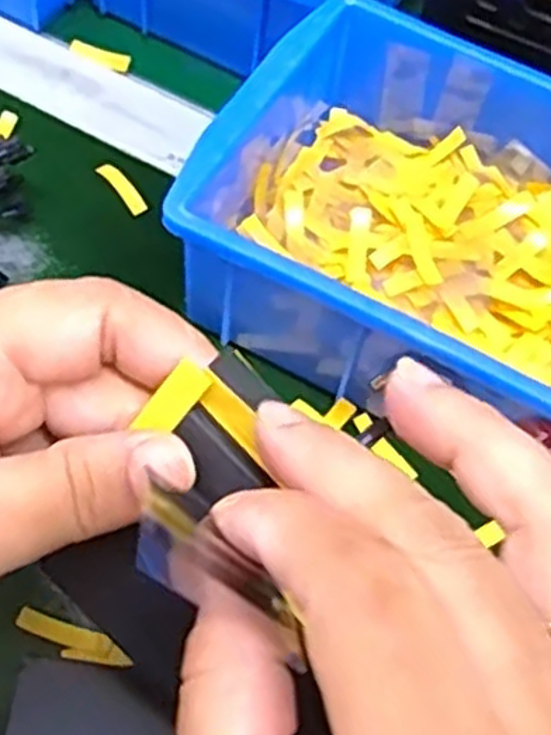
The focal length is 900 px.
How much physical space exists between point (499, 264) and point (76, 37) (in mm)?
228

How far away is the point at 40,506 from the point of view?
16.9 centimetres

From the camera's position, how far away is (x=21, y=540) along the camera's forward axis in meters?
0.17

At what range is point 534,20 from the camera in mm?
334

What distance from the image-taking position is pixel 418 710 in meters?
0.12

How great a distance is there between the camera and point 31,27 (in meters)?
0.41

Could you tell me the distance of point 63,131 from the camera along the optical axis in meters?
0.38

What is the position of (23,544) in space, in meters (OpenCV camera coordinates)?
(-0.049, 0.034, 0.170)

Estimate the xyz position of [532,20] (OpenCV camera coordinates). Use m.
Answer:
(0.092, -0.124, 0.334)

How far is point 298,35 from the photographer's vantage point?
1.098ft

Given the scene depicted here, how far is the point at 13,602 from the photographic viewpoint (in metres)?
0.27

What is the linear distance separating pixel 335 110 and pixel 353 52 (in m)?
0.02

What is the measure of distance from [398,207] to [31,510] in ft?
0.67

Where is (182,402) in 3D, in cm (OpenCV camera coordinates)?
(-1.9, 0.8, 18.4)

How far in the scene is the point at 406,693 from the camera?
0.396 ft
